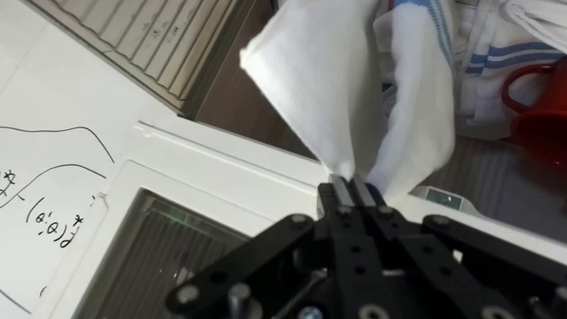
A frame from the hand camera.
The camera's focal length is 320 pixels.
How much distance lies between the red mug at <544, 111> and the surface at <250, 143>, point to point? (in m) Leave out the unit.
0.248

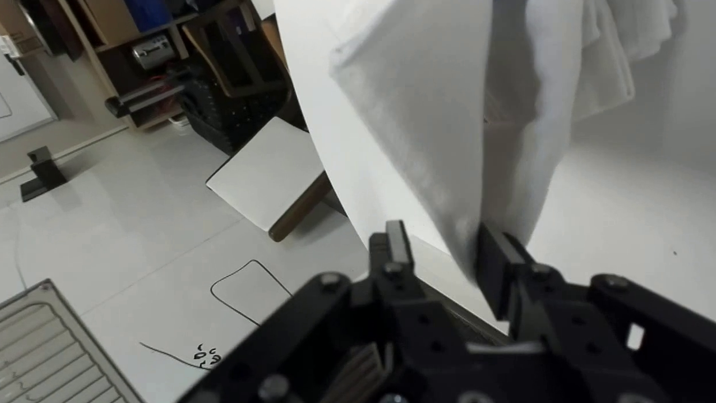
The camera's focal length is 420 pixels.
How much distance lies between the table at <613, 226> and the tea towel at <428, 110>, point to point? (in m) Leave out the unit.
0.193

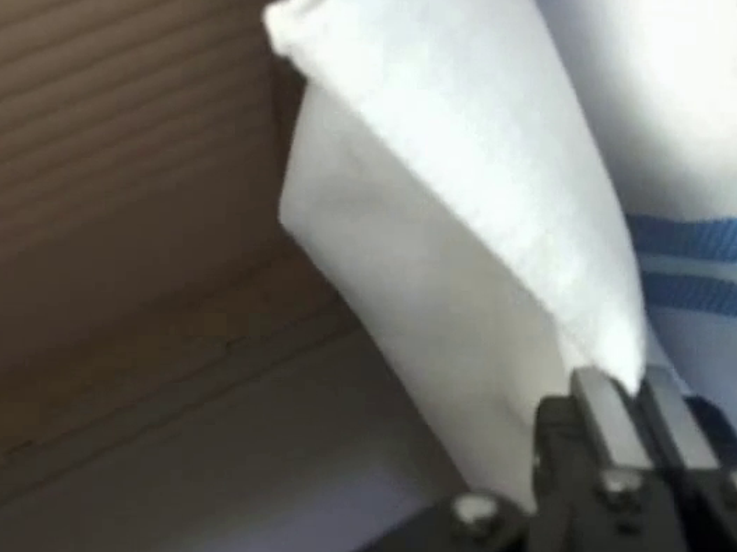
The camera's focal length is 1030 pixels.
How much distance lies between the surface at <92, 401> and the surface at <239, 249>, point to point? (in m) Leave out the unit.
0.083

